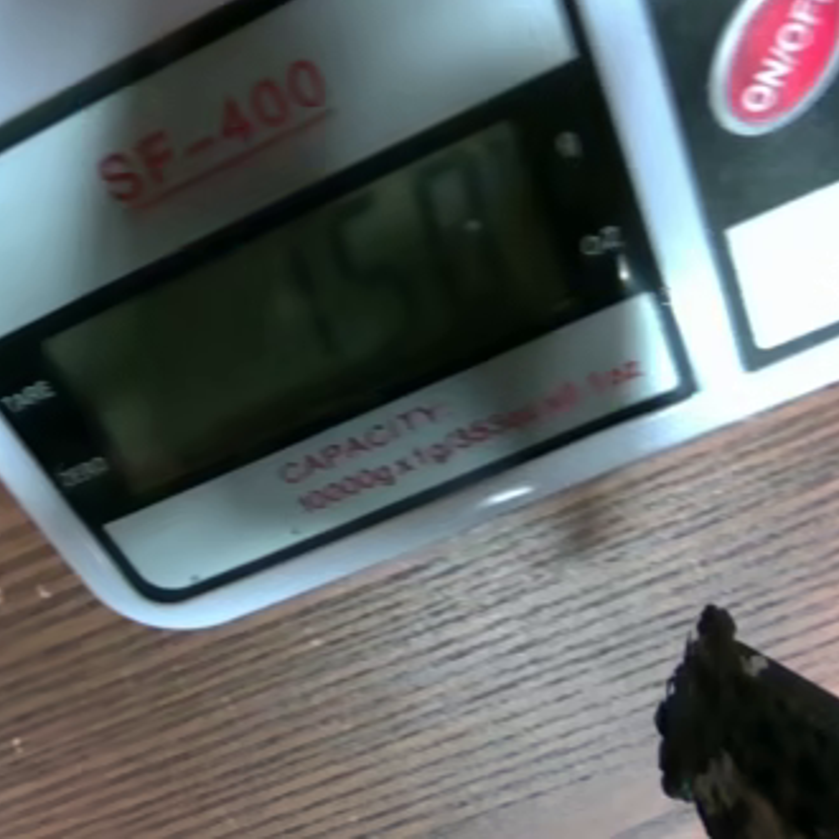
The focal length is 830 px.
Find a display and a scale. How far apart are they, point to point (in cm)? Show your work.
Display: pixel (395, 283), depth ≈ 8.3 cm
Scale: pixel (339, 225), depth ≈ 8.0 cm
Gap across the image ≈ 0.8 cm
Depth gap = 8.3 − 8.0 = 0.3 cm
Total distance = √(gap across the image² + depth gap²) = √(0.8² + 0.3²) = 0.9 cm
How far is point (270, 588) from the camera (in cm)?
10.0
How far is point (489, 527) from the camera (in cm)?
11.3
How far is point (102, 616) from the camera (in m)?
0.119
